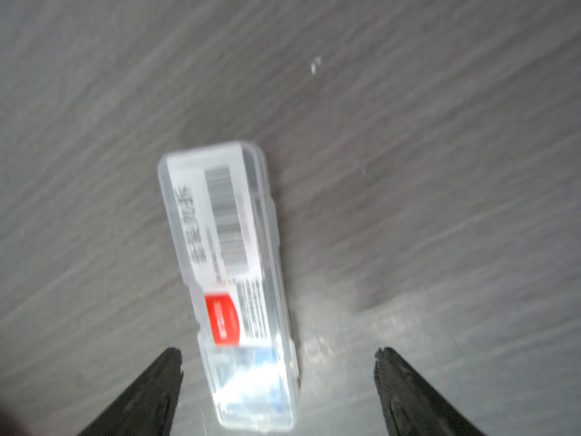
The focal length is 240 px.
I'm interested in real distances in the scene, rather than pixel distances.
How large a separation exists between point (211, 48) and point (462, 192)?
0.361ft

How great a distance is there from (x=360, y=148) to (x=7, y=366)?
253 millimetres

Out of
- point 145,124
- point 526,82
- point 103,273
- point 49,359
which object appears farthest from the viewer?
point 49,359

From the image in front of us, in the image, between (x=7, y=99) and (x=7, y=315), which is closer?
(x=7, y=99)

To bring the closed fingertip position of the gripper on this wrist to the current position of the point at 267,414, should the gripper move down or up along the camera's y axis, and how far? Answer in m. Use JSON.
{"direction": "down", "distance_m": 0.033}

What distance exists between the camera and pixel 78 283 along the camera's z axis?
130 millimetres

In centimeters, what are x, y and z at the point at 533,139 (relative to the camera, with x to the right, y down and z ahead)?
(8.5, -2.6, 8.8)

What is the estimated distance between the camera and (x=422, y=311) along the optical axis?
0.108m

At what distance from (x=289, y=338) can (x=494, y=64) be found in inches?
4.93

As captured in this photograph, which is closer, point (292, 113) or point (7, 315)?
point (292, 113)

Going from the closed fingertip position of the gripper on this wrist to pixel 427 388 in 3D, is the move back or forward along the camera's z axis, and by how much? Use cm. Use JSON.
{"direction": "back", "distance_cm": 2.1}

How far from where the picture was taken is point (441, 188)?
9.6 cm

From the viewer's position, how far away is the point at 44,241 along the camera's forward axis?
127 mm

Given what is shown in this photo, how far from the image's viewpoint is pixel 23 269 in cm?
13.3

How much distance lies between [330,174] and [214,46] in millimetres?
65

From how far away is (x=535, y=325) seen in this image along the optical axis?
0.103m

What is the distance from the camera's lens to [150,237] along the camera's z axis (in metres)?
0.118

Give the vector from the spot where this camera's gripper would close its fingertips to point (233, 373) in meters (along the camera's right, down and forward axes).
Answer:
(-0.021, 0.014, 0.014)

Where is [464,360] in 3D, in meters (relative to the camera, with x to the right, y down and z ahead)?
(0.077, 0.059, 0.111)

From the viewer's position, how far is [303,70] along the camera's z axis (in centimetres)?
9.3

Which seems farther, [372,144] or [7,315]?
[7,315]

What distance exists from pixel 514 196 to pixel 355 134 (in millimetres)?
63

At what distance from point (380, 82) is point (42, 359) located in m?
0.238

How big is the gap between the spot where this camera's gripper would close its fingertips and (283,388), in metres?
0.023

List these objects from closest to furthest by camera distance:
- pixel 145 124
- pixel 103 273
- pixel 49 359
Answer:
pixel 145 124 < pixel 103 273 < pixel 49 359

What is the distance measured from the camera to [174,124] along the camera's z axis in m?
0.104

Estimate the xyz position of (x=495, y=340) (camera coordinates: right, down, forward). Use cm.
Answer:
(8.8, 4.9, 10.7)
